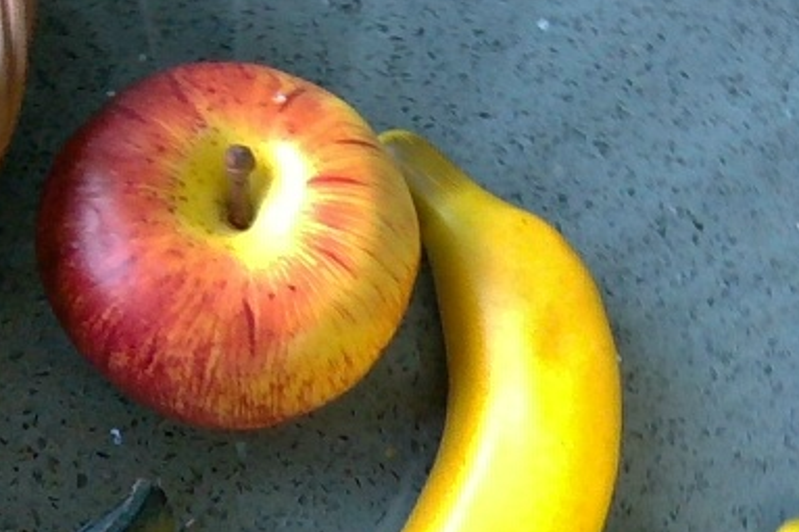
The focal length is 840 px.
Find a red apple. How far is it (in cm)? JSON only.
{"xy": [230, 245], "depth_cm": 14.7}
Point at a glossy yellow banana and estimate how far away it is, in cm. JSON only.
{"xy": [533, 432], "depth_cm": 17.4}
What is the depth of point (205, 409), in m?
0.15
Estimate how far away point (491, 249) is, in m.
0.19
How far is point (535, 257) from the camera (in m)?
0.19
